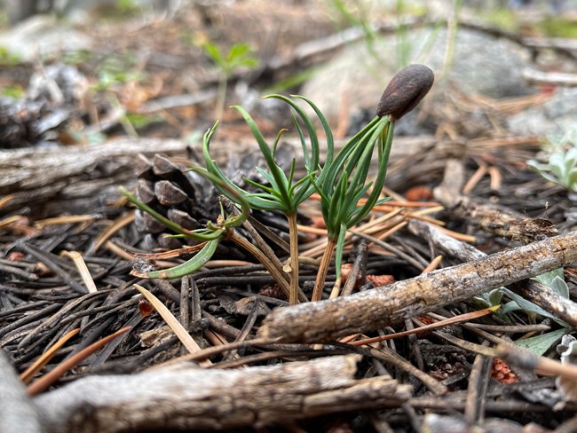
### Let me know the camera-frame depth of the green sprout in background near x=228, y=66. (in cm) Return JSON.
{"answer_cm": 34}

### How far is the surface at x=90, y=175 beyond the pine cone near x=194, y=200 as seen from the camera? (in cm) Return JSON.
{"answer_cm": 5}

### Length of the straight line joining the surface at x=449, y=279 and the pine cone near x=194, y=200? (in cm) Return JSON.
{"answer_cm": 8}

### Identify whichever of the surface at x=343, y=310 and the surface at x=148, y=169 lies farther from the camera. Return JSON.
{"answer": "surface at x=148, y=169"}

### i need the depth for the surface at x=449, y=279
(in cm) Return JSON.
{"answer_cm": 16}

